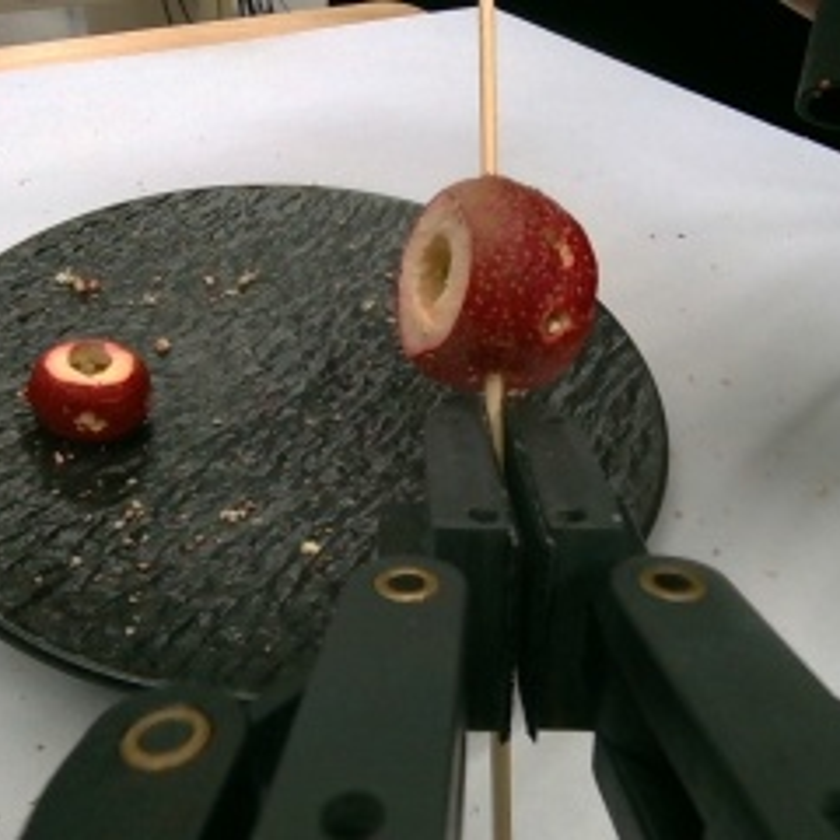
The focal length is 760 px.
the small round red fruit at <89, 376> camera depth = 0.193 m.
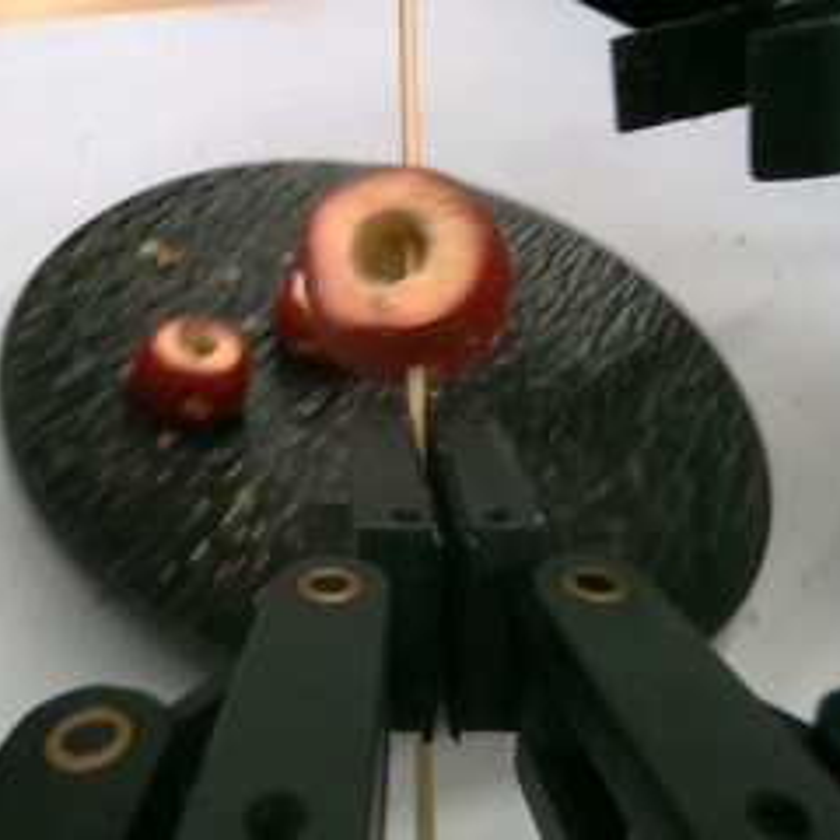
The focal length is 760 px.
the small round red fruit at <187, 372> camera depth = 0.187 m.
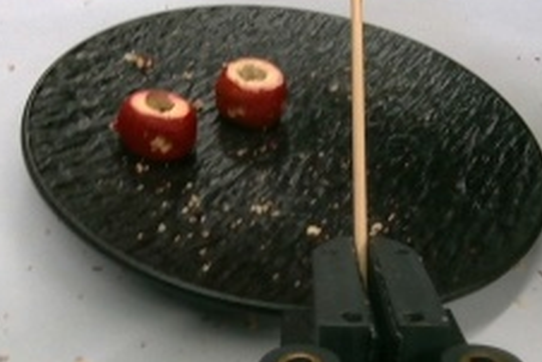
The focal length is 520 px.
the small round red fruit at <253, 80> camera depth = 0.229 m.
